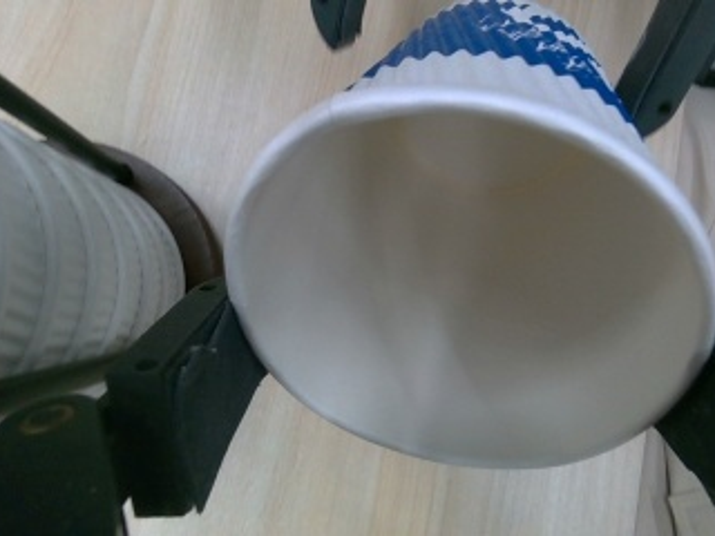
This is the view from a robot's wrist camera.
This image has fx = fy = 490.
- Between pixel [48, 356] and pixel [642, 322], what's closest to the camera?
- Pixel [642, 322]
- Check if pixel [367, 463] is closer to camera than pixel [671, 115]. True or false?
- False
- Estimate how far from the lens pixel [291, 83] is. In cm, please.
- 19.8 cm
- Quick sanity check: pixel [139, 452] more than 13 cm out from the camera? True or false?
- False
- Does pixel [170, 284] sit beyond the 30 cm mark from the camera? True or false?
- False
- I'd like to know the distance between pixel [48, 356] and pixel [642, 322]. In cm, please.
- 11.1 cm
